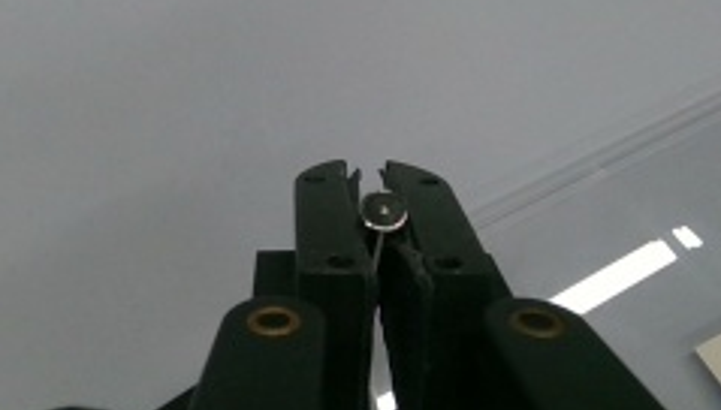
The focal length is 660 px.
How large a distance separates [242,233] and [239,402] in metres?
0.094

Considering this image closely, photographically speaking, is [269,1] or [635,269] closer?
[635,269]

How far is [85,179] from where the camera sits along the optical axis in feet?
0.504

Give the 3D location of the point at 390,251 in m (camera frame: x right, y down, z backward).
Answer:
(0.004, 0.006, -0.092)

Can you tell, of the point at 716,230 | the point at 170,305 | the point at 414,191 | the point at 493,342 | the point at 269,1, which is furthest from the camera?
the point at 269,1

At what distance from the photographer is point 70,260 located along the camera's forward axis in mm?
144

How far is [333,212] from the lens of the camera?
0.093m

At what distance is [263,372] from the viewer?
2.55 inches

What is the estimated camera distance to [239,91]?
0.558 feet

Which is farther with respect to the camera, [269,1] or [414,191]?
[269,1]

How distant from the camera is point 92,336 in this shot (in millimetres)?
137

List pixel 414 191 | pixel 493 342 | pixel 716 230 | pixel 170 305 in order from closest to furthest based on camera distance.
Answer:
pixel 493 342 → pixel 414 191 → pixel 170 305 → pixel 716 230

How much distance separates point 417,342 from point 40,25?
0.149 m

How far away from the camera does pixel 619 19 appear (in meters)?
0.195

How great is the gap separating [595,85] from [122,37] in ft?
0.428

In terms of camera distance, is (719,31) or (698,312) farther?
(719,31)

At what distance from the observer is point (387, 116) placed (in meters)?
0.171

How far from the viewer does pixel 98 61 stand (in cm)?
17.0

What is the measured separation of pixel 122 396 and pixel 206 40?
0.096 m

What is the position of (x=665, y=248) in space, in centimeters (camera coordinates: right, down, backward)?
(7.1, 1.0, -16.2)

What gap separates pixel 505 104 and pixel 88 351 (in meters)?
0.119

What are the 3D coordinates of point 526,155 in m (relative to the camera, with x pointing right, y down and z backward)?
(0.042, -0.013, -0.170)

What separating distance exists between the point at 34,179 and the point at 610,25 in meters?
0.163
